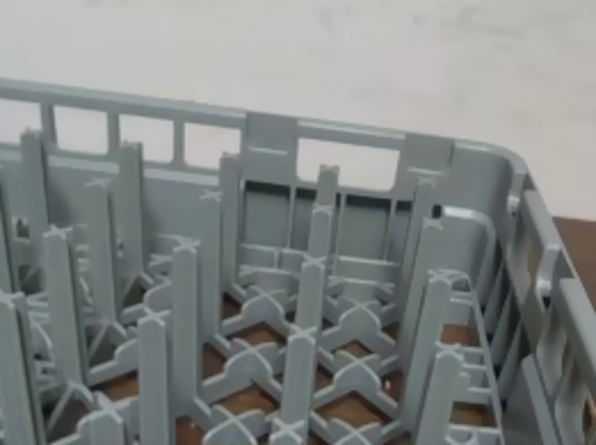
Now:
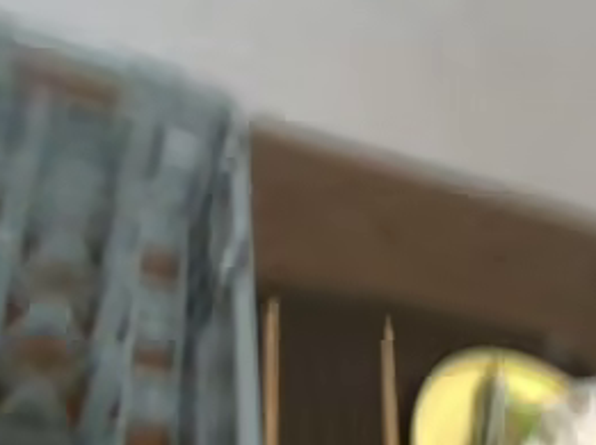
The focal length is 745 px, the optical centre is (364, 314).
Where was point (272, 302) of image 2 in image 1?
hidden
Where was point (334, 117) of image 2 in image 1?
out of view
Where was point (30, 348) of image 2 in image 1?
[343, 409]
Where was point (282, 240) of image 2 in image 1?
hidden
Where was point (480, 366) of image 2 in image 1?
out of view
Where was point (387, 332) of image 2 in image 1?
out of view
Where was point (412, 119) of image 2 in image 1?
out of view
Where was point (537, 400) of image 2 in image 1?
out of view
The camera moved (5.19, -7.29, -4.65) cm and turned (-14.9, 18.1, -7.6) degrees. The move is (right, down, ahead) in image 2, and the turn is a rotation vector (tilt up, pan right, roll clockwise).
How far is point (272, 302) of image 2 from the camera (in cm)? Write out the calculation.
Match in image 1: hidden, so can't triangulate
Estimated depth ≈ 49.0 cm
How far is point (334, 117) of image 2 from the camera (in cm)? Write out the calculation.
Match in image 1: out of view, so can't triangulate
Estimated depth ≈ 64.6 cm
